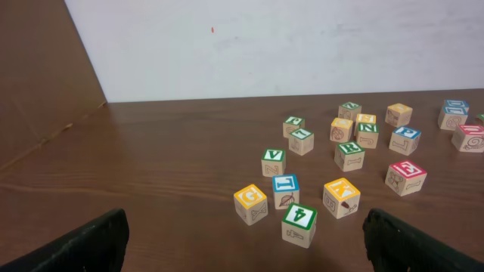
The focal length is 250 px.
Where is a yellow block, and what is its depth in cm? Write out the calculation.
Location: (249, 204)
Endpoints: (241, 188), (261, 219)
Apparent span = sqrt((261 - 241)^2 + (219 - 188)^2) = 37 px
Real span: about 4.3 cm
Depth = focal length * real span / apparent span = 250 * 4.3 / 37 = 29.1 cm
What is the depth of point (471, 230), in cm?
25.4
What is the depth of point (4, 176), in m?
0.435
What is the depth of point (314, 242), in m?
0.262
